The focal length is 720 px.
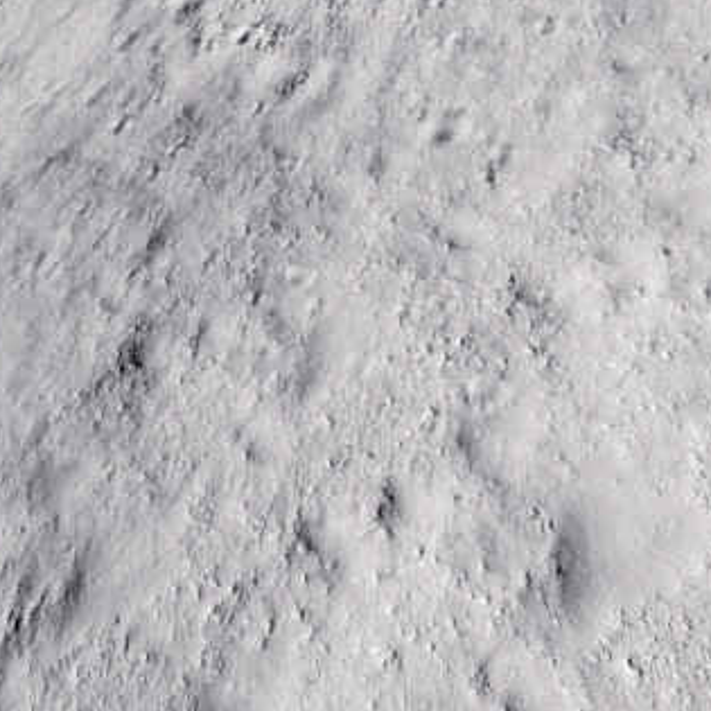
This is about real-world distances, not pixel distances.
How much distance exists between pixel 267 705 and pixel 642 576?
3.99 m

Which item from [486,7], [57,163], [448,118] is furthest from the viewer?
[57,163]

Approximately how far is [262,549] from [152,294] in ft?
15.9

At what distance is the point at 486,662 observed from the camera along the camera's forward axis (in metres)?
7.81

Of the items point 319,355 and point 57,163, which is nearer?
point 319,355

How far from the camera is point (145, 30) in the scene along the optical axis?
16.1 m

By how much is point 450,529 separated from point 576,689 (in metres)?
1.85

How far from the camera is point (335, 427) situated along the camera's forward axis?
9.76 metres

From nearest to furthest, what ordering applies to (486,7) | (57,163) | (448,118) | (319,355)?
(319,355)
(448,118)
(486,7)
(57,163)

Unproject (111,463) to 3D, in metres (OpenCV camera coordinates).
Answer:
(-3.48, 1.48, 10.32)

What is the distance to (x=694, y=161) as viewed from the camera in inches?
404

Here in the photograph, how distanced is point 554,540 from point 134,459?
555 centimetres

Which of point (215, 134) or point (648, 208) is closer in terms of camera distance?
point (648, 208)

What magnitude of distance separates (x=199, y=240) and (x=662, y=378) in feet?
24.3

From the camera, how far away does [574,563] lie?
803cm

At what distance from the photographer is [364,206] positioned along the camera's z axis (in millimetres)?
11696

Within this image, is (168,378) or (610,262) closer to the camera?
(610,262)

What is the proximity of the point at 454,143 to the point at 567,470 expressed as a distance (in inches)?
226

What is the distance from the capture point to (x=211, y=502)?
9667 millimetres

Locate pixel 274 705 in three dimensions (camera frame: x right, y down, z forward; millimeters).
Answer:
(-905, 3526, 8219)

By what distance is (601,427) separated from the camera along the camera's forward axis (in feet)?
28.5

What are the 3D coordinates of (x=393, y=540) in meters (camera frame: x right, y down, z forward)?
(0.38, 1.99, 8.76)

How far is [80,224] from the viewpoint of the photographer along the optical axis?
1319 centimetres
